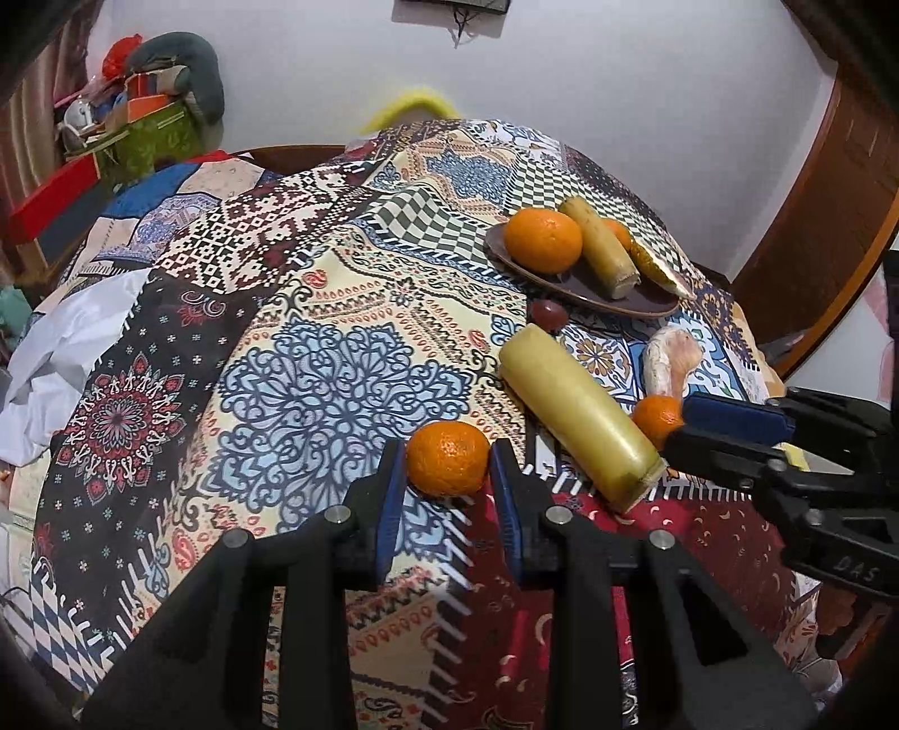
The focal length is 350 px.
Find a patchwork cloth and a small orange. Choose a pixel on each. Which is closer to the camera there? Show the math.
Patchwork cloth: at (332, 310), depth: about 19.4 cm
Small orange: at (448, 452), depth: about 11.6 cm
Comparison: 11.6 < 19.4
Closer: small orange
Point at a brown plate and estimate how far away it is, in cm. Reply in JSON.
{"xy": [579, 284], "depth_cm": 28.5}
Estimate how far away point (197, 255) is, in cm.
21.8
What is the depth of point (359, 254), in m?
0.230
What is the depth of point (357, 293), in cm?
20.6
